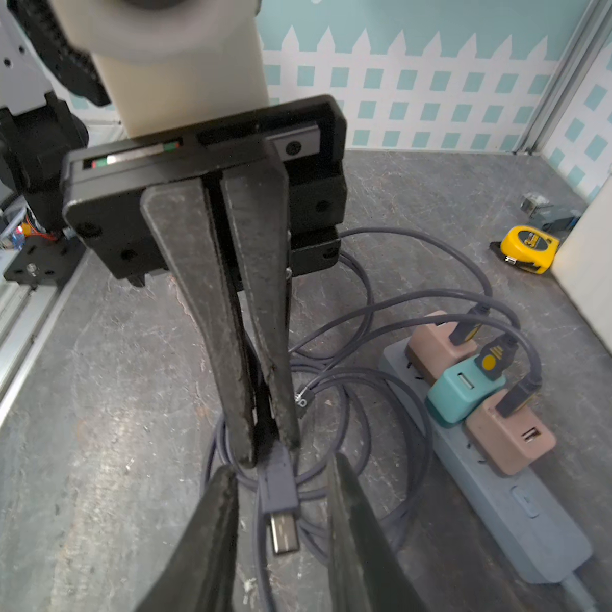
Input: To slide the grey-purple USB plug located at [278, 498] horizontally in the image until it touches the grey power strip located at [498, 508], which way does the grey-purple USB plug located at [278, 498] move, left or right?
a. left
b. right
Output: b
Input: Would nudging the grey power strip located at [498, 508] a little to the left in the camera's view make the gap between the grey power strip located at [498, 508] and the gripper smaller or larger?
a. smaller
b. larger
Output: a
